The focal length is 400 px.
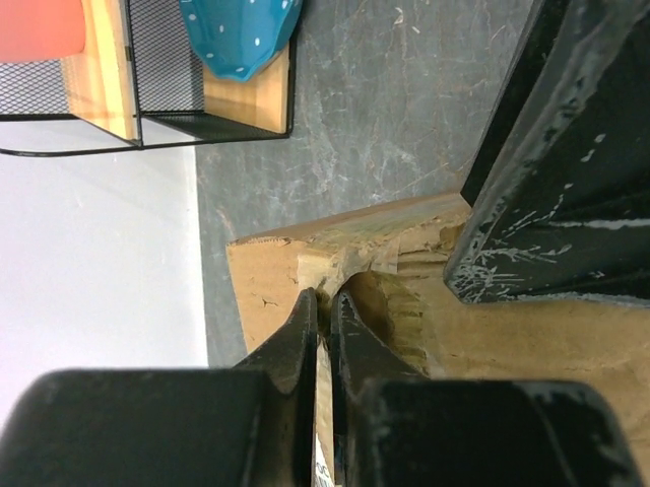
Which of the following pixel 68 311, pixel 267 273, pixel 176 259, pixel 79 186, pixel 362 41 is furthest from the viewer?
pixel 176 259

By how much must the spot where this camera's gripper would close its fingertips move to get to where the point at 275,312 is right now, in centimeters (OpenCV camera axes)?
(-2.3, 1.2, 2.8)

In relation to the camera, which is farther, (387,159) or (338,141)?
(338,141)

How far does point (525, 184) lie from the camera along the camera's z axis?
0.227 ft

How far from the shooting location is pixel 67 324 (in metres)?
0.56

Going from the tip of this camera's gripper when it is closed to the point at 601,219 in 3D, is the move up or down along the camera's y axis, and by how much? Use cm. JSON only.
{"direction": "up", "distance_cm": 2.3}

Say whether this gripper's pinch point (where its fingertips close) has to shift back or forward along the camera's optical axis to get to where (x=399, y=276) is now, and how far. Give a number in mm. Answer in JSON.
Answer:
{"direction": "back", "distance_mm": 25}

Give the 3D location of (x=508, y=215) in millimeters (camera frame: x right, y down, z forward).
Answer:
(35, -6, 78)

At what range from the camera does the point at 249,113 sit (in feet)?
1.45

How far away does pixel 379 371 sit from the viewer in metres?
0.07

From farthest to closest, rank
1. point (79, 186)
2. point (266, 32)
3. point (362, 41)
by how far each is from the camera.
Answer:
1. point (79, 186)
2. point (266, 32)
3. point (362, 41)

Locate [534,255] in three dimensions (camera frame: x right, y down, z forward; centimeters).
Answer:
(4.5, 0.2, 8.8)

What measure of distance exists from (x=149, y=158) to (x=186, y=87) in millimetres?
115

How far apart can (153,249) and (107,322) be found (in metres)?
0.13

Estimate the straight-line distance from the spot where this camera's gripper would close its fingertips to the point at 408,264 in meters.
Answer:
0.04

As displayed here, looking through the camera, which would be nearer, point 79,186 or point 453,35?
point 453,35

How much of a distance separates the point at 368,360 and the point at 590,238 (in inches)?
2.01

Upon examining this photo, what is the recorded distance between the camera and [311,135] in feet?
1.33

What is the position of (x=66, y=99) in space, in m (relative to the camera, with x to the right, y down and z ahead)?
(-0.272, -0.149, 0.404)

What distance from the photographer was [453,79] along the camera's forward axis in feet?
0.95

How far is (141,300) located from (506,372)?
2.075ft

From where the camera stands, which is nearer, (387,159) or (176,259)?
(387,159)

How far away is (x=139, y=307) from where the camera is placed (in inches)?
24.98

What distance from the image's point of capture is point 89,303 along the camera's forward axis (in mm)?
575

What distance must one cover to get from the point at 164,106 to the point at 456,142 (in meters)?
0.41

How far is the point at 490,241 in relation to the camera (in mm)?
87

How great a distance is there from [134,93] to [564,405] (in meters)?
0.35
